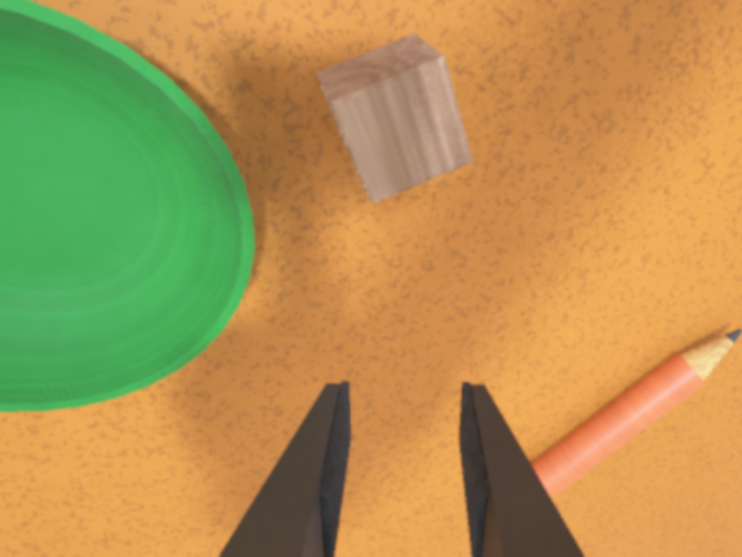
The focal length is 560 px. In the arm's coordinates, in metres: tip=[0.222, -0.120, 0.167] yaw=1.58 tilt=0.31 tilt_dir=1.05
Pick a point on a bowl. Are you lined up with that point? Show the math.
Bowl: at (54, 210)
Where the gripper would land: (331, 199)
Offset right in the image ~ -0.074 m
Offset up in the image ~ 0.007 m
Image right, in the arm's axes = (cos(yaw), sin(yaw)) = (cos(1.58), sin(1.58)) = (-0.009, 1.000)
Image up, in the arm's axes = (-sin(yaw), cos(yaw)) = (-1.000, -0.009)
Move = offset right * image right + offset up * image up = -0.074 * (-0.009, 1.000) + 0.007 * (-1.000, -0.009) = (-0.006, -0.074) m
Target = tip + move = (0.222, -0.120) + (-0.006, -0.074) = (0.216, -0.194) m
Distance to move = sqrt((-0.006)**2 + (-0.074)**2) = 0.074 m
Lined up (within 0.02 m)? 0.074 >= 0.02, so no
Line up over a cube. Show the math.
Cube: at (396, 116)
Where the gripper would land: (331, 199)
Offset right in the image ~ 0.013 m
Offset up in the image ~ 0.035 m
Image right, in the arm's axes = (cos(yaw), sin(yaw)) = (cos(1.58), sin(1.58)) = (-0.009, 1.000)
Image up, in the arm's axes = (-sin(yaw), cos(yaw)) = (-1.000, -0.009)
Move = offset right * image right + offset up * image up = 0.013 * (-0.009, 1.000) + 0.035 * (-1.000, -0.009) = (-0.035, 0.013) m
Target = tip + move = (0.222, -0.120) + (-0.035, 0.013) = (0.187, -0.107) m
Distance to move = sqrt((-0.035)**2 + 0.013**2) = 0.037 m
Already lined up (within 0.02 m)? 0.037 >= 0.02, so no
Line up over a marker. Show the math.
Marker: at (630, 414)
Where the gripper would land: (331, 199)
Offset right in the image ~ 0.130 m
Offset up in the image ~ -0.120 m
Image right, in the arm's axes = (cos(yaw), sin(yaw)) = (cos(1.58), sin(1.58)) = (-0.009, 1.000)
Image up, in the arm's axes = (-sin(yaw), cos(yaw)) = (-1.000, -0.009)
Move = offset right * image right + offset up * image up = 0.130 * (-0.009, 1.000) + (-0.120) * (-1.000, -0.009) = (0.119, 0.131) m
Target = tip + move = (0.222, -0.120) + (0.119, 0.131) = (0.341, 0.011) m
Distance to move = sqrt(0.119**2 + 0.131**2) = 0.177 m
Already lined up (within 0.02 m)? 0.177 >= 0.02, so no
